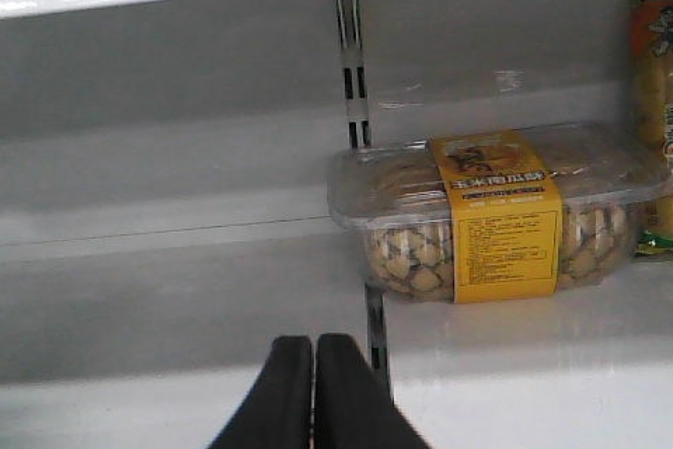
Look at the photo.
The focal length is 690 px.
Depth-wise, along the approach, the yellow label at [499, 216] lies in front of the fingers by 13.3 inches.
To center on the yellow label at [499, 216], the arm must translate right.
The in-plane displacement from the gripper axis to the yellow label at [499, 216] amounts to 5.2 inches right and 3.9 inches down.
